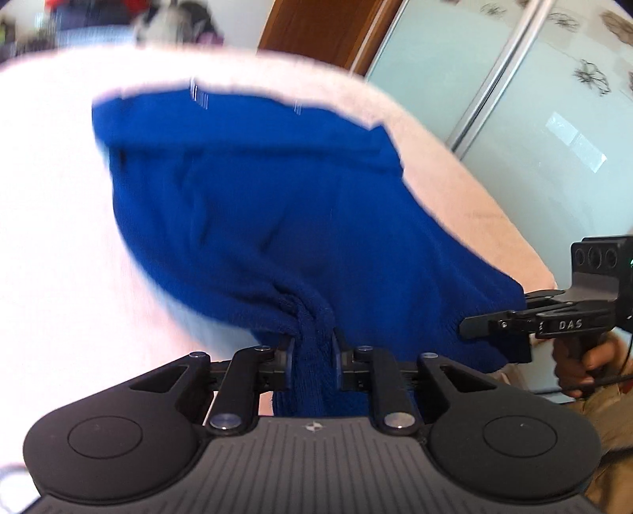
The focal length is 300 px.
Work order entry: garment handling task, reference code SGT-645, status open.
> Depth reading at the blue knit garment @ (253, 206)? Round it.
10 inches.
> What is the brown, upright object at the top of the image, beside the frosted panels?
It appears to be a wooden door.
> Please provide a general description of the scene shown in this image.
A black gripper in the foreground holds part of a blue knit fabric item lying on a pale, padded surface. A second gripper device, held by a person's hand, reaches in from the right. A wooden door and frosted panels with dark decorative motifs are visible in the background.
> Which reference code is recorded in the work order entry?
The recorded reference code is SGT-645.
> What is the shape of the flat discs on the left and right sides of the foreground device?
Circular.
> Order the surface at (68, 160) and the pale bed @ (59, 237) by distance to the camera: which is closest?
Pretty sure it's the pale bed @ (59, 237).
